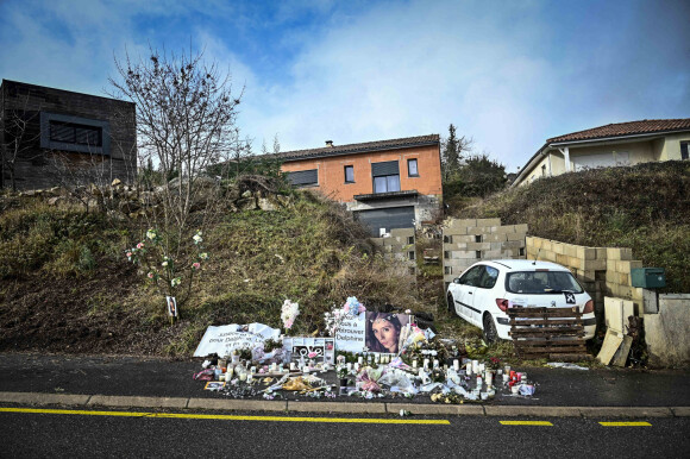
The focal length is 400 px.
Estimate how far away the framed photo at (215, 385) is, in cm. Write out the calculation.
Opposite edges: (204, 385), (224, 385)
True span ≈ 26.3 cm
Span in pixels = 224 - 204 = 20 px
Distance from the camera = focal length * true span / span in pixels = 400 * 26.3 / 20 = 526.0 cm
